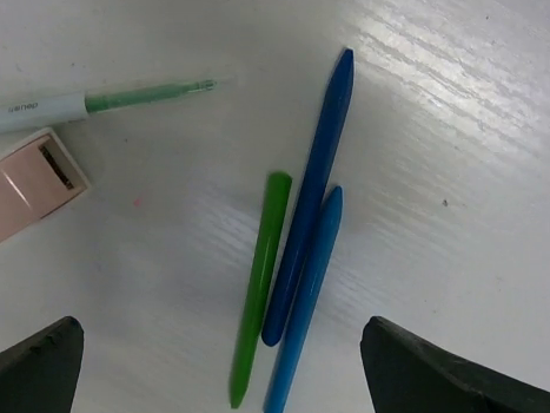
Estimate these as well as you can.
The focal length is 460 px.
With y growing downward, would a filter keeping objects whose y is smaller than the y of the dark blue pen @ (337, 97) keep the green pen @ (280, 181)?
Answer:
no
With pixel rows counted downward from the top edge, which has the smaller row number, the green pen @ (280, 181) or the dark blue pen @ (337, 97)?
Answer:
the dark blue pen
